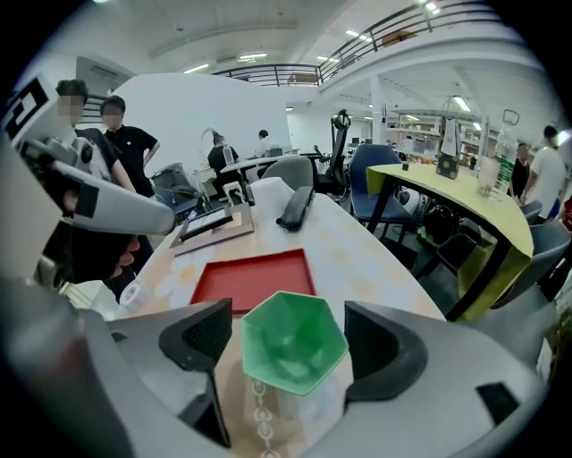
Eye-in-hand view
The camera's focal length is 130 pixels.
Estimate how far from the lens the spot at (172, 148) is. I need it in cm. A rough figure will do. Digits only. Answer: 186
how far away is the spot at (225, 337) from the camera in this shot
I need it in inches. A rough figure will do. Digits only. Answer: 3
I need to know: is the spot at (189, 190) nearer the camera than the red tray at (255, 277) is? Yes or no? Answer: no
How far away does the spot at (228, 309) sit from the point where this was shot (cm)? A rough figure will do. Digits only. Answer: 8
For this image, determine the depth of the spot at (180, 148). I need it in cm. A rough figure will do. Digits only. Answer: 193
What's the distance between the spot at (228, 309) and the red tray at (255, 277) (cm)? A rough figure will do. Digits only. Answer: 14
